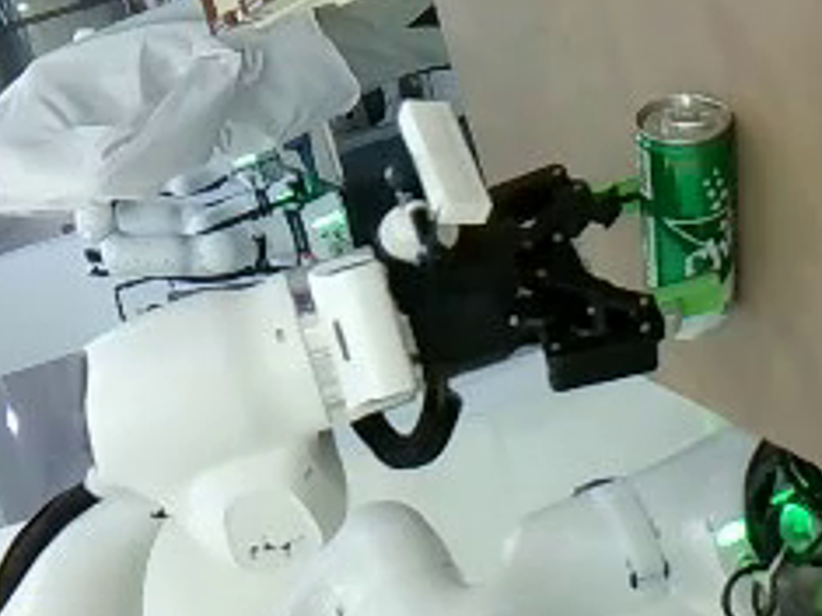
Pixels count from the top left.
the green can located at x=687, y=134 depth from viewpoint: 64.7 centimetres
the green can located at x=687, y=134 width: 4.8 centimetres
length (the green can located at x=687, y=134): 13.9 centimetres
